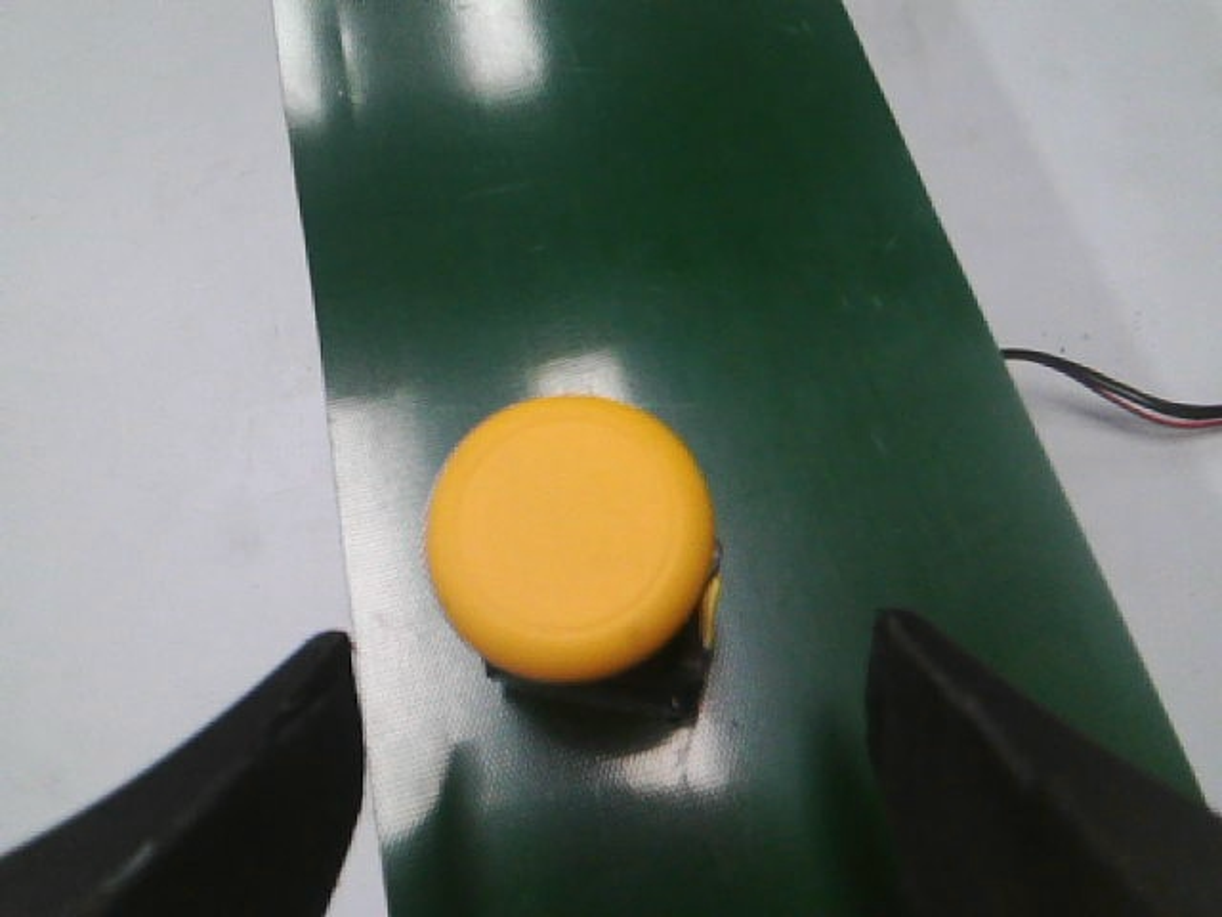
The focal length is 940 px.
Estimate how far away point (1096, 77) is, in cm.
32.2
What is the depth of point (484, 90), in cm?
24.5
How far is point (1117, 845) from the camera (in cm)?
6.8
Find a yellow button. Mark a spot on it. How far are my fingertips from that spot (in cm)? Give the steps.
Where the fingertips would meet: at (629, 694), depth: about 11.7 cm
Yellow button: at (569, 539), depth: about 12.2 cm
Ahead = object depth - fingertip depth = 12.2 - 11.7 = 0.5 cm
Right of the fingertips: about -0.8 cm
Down from the fingertips: about -1.9 cm
Straight-line distance = sqrt(ahead^2 + right^2 + down^2) = sqrt(0.5^2 + (-0.8)^2 + (-1.9)^2) = 2.1 cm
